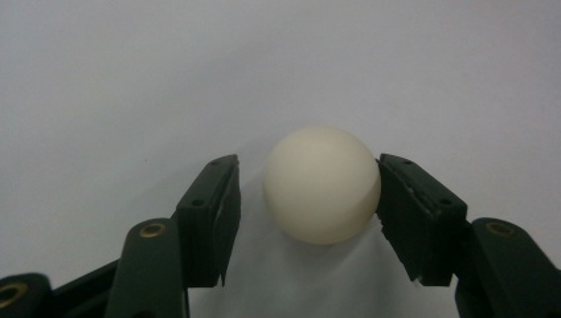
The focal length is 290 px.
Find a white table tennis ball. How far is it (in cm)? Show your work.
Position in the image: (322, 182)
Opposite edges: (263, 184), (380, 184)
Apparent size = 380 - 263 = 117 px
True size ≈ 3.3 cm
Depth = focal length * true size / apparent size = 290 * 3.3 / 117 = 8.2 cm
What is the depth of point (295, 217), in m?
0.09
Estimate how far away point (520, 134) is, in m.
0.14
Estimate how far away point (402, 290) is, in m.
0.10
